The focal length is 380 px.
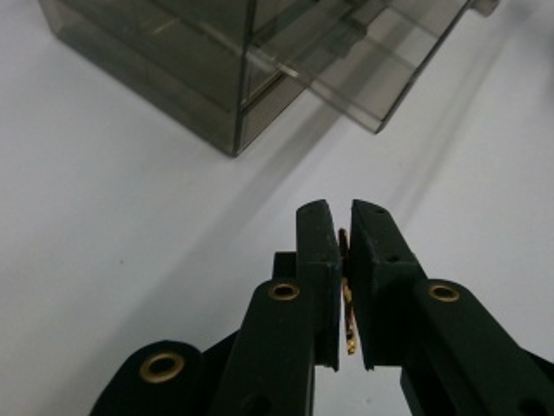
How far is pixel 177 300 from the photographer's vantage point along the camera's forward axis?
0.573ft

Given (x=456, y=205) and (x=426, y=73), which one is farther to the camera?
(x=426, y=73)

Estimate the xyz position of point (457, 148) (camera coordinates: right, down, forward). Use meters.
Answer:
(0.125, -0.041, 0.250)

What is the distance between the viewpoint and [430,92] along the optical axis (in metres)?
0.27

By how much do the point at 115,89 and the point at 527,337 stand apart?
0.27 meters

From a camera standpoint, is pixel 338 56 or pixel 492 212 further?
pixel 492 212

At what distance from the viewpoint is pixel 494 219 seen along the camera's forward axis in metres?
0.23

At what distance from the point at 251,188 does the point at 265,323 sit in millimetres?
149

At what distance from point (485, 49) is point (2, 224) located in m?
0.36

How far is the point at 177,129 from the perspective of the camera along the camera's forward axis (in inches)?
8.52

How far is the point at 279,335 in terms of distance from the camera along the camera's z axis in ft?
0.20

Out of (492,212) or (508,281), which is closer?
(508,281)

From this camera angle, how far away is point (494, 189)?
23.8 cm

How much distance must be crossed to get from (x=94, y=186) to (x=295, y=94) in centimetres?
12.6

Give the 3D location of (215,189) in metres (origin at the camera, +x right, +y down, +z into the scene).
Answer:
(-0.032, -0.010, 0.204)

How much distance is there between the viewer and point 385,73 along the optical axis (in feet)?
0.41

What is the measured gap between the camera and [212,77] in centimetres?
17.0

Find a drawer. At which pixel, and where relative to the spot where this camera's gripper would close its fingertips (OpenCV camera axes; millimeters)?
[378,66], offset (16, -56, 13)
